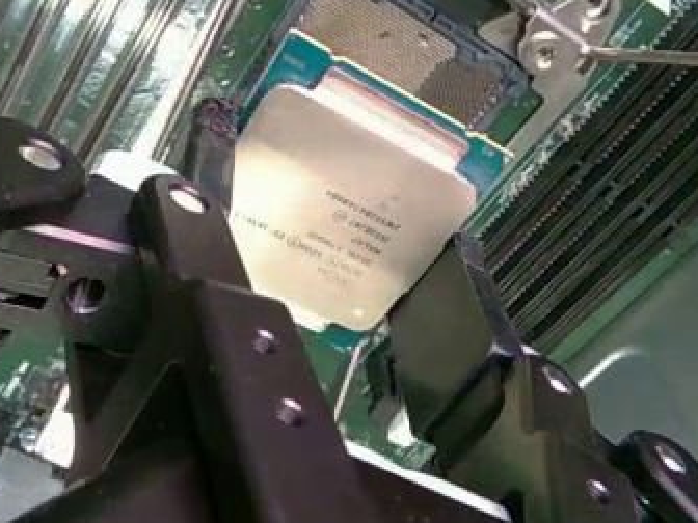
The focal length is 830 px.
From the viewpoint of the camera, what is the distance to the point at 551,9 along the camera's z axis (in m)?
0.171

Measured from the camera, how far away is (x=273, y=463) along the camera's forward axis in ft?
0.229

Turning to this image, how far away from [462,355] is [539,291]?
0.083 metres

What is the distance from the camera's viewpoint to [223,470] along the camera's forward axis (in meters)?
0.071

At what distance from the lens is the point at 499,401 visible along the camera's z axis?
0.401ft

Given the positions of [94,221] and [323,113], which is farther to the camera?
[323,113]

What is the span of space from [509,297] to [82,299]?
0.131 metres

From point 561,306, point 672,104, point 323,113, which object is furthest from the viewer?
point 561,306

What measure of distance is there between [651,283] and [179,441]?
16.6cm

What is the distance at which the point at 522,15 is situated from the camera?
17.0 cm

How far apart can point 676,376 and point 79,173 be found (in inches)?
5.95

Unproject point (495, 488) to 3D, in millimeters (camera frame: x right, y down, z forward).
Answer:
(18, 29, 106)

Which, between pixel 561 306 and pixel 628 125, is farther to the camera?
pixel 561 306

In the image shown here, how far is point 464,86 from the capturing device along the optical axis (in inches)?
7.00

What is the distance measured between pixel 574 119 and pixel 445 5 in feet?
0.131

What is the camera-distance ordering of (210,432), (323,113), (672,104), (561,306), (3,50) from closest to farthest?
(210,432)
(323,113)
(3,50)
(672,104)
(561,306)

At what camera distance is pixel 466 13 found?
17.1cm

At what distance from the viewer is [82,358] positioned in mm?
105

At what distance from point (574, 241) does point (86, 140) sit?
0.117m

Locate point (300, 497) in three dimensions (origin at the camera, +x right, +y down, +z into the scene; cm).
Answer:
(-0.4, 2.0, 6.8)

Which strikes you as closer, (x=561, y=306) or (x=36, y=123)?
(x=36, y=123)

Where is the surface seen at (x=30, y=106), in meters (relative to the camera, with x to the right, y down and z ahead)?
(-0.069, -0.033, 0.172)

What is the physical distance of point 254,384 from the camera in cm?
7.7
